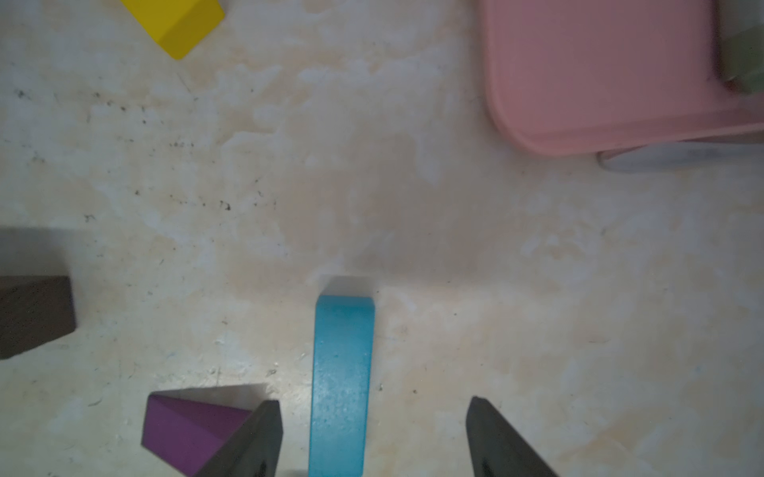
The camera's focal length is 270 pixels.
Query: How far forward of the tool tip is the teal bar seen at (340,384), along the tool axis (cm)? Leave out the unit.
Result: 3.1
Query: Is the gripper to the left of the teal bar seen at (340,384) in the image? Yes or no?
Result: No
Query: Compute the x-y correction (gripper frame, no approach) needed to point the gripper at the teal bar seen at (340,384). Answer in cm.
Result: left by 1.9 / down by 2.8
